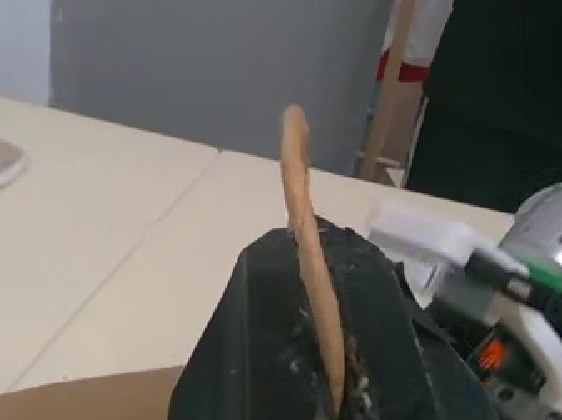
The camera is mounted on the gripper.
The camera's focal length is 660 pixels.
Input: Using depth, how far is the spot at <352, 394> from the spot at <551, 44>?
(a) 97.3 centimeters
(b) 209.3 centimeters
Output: (a)
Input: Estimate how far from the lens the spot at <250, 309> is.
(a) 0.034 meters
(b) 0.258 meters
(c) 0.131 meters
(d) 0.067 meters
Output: (d)
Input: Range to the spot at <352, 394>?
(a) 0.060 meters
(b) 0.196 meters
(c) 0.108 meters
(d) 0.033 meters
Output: (a)
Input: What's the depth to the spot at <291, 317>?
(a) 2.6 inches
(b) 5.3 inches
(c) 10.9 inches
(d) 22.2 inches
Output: (a)
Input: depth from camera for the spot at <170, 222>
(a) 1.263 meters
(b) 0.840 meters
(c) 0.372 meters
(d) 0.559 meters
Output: (d)
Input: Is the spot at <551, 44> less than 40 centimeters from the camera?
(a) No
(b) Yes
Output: (a)
